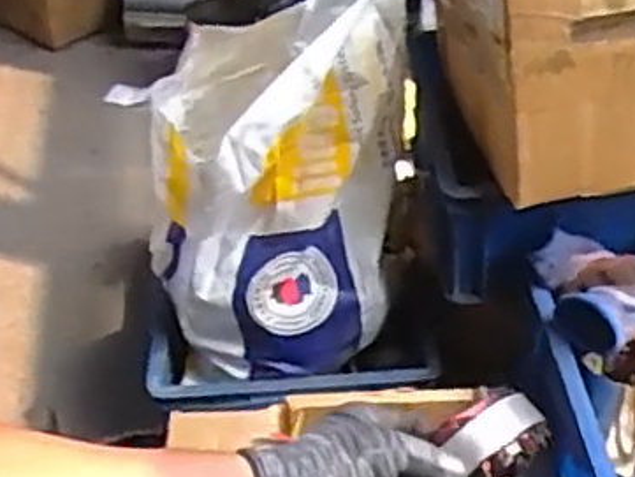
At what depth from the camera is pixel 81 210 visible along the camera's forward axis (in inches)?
55.75

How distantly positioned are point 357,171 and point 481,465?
390 mm

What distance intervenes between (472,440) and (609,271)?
0.331 metres

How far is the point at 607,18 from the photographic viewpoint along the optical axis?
2.592 ft

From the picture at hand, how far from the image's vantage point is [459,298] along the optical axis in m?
0.999

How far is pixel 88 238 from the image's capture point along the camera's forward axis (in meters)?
1.380

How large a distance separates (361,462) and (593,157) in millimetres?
382

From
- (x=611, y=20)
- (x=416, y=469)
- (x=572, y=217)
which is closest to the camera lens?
(x=416, y=469)

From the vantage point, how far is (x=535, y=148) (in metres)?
0.831

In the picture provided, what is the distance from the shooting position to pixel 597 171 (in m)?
0.852

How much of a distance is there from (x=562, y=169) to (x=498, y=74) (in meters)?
0.096

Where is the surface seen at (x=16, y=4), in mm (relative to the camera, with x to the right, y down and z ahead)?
(-521, -409, 1830)

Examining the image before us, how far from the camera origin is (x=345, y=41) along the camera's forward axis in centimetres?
90.8

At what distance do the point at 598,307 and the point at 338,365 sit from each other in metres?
0.296

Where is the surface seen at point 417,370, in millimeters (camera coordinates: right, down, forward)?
(102, 133, 1041)

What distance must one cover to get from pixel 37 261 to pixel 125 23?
1.805ft

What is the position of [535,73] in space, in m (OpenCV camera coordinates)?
(0.174, -0.132, 0.804)

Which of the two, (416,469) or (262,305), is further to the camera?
(262,305)

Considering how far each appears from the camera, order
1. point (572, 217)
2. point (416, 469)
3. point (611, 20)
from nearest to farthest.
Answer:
point (416, 469), point (611, 20), point (572, 217)

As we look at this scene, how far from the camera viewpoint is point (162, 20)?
1.742m

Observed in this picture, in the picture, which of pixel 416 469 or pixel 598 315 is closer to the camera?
pixel 416 469

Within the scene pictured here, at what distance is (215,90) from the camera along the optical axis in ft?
3.232
